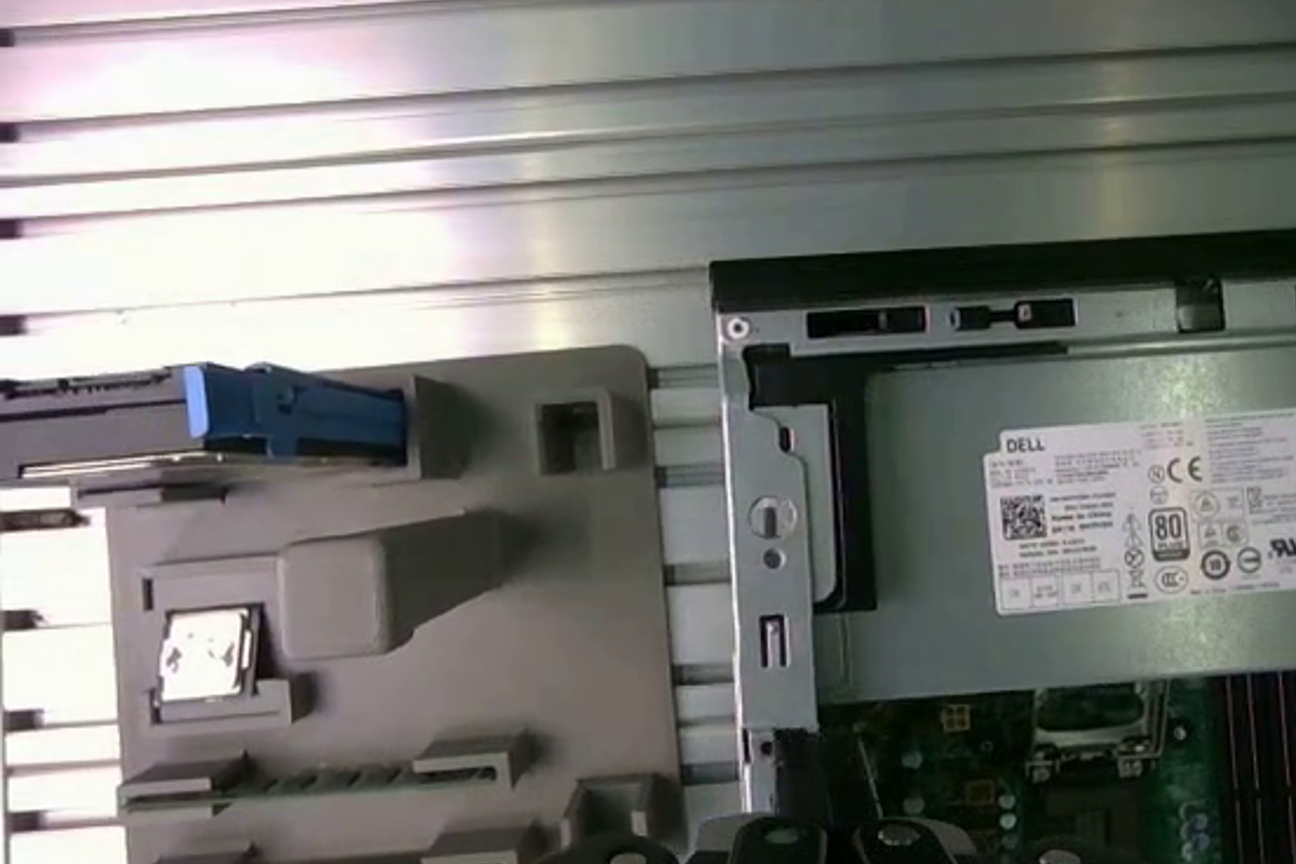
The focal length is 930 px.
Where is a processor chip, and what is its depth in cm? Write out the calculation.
Position in the image: (205, 660)
Opposite edges: (160, 655), (252, 655)
Size in the image = 252 - 160 = 92 px
True size ~ 3.5 cm
Distance from the camera = focal length * true size / size in the image = 930 * 3.5 / 92 = 35.4 cm
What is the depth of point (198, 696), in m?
0.35
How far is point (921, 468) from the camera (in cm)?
21.6
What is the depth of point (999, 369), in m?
0.22
